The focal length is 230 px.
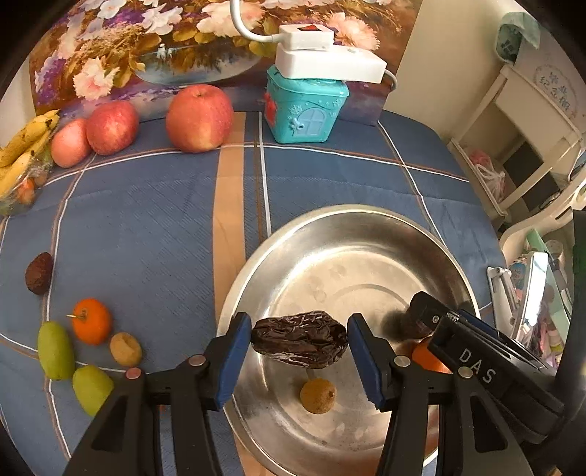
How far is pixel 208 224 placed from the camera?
0.169 m

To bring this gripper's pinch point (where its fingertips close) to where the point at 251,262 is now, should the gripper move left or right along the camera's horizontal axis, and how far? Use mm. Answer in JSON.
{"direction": "left", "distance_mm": 28}

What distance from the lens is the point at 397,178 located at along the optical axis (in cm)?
25.1

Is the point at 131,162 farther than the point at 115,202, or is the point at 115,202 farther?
the point at 131,162

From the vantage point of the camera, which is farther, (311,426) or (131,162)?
(131,162)

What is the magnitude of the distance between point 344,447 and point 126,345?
0.174m

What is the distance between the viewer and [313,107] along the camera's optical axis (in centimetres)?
19.4

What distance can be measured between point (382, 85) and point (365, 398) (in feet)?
1.233

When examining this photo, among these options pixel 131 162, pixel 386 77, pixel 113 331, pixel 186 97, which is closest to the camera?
pixel 113 331

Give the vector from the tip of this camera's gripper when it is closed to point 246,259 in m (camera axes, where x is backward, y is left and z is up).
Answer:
(-0.034, 0.037, 0.033)

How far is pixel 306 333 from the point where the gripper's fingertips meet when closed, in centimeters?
2.8

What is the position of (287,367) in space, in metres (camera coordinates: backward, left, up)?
(-0.144, 0.006, -0.077)

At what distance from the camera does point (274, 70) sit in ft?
0.577

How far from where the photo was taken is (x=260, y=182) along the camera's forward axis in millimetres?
196

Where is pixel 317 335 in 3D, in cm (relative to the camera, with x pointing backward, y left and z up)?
(-10.3, -1.0, -3.8)

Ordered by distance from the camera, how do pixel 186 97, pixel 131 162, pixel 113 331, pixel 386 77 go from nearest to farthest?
pixel 113 331, pixel 186 97, pixel 131 162, pixel 386 77

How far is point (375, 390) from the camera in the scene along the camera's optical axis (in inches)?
2.47

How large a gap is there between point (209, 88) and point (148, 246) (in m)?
0.166

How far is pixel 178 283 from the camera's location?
5.87 inches

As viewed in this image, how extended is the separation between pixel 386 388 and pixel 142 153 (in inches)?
11.50

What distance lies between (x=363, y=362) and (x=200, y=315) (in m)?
0.115

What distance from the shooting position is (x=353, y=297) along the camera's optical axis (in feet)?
0.580

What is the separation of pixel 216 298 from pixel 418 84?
0.476 m

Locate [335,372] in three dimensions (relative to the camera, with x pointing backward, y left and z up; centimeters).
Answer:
(-15.0, -2.9, -8.6)

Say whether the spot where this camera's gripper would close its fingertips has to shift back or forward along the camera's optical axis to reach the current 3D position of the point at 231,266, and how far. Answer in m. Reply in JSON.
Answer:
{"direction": "forward", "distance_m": 0.031}

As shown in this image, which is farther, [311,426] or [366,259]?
[366,259]

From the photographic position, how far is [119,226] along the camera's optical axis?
0.502 ft
